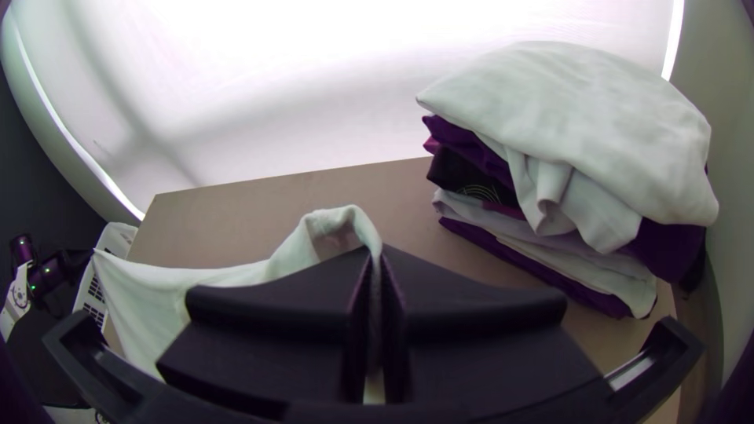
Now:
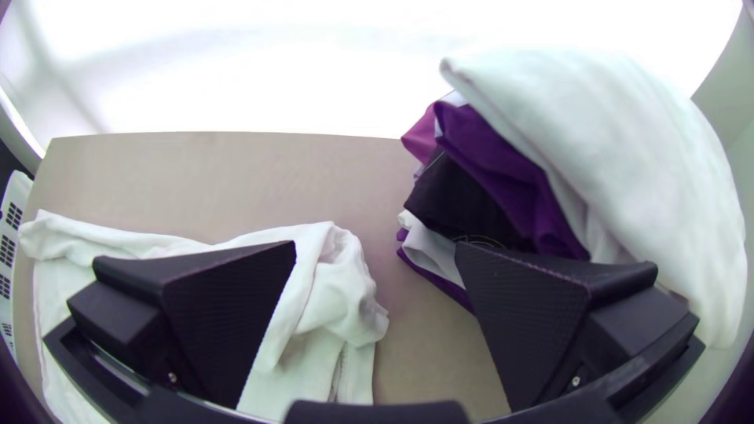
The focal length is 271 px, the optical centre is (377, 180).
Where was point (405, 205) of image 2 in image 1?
[427, 177]
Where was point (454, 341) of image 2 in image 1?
[486, 278]
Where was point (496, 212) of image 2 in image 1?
[472, 166]
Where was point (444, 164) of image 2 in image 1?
[440, 149]
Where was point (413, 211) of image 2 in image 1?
[431, 179]
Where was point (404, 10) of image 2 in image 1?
[417, 69]
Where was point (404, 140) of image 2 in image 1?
[425, 146]
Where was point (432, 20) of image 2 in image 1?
[436, 70]
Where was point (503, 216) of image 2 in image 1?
[477, 167]
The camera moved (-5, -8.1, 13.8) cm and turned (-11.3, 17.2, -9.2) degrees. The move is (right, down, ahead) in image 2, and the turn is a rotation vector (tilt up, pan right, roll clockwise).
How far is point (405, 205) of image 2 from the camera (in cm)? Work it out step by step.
In image 1: (427, 177)
Lens distortion: small
Corrected for the turn = (427, 177) rotated by (11.3, -17.2, 9.2) degrees = (349, 124)
Disparity in y = 124 - 205 = -81 px
Pixels from centre = 124 - 180 = -56 px
Depth = (focal length * move down - pixels from centre * move ahead) / disparity = (271 * (-8.1) - (-56) * 13.8) / (-81) = (-2195.1 - (-772.8)) / (-81) = -1422.3 / (-81) = 17.6 cm
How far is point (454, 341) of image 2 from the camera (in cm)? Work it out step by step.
In image 1: (486, 278)
Lens distortion: too large to triangulate
Estimated depth ≈ 21.5 cm
